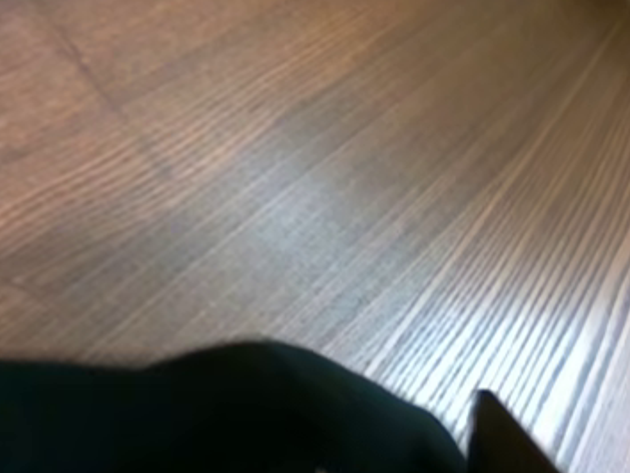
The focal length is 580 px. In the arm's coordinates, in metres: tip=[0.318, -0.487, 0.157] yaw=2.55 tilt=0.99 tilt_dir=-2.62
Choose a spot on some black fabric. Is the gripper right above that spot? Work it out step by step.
Black fabric: pixel (182, 443)
Going straight down, the gripper lands at: (171, 431)
Error right in the image ~ 0.005 m
Error up in the image ~ -0.004 m
Image right, in the arm's axes = (cos(yaw), sin(yaw)) = (cos(2.55), sin(2.55)) = (-0.830, 0.558)
Image up, in the arm's axes = (-sin(yaw), cos(yaw)) = (-0.558, -0.830)
Move = error right * image right + error up * image up = 0.005 * (-0.830, 0.558) + (-0.004) * (-0.558, -0.830) = (-0.002, 0.006) m
Target = tip + move = (0.318, -0.487) + (-0.002, 0.006) = (0.316, -0.481) m
Distance to move = sqrt((-0.002)**2 + 0.006**2) = 0.006 m
Lined up (within 0.02 m)? 0.006 < 0.02, so yes
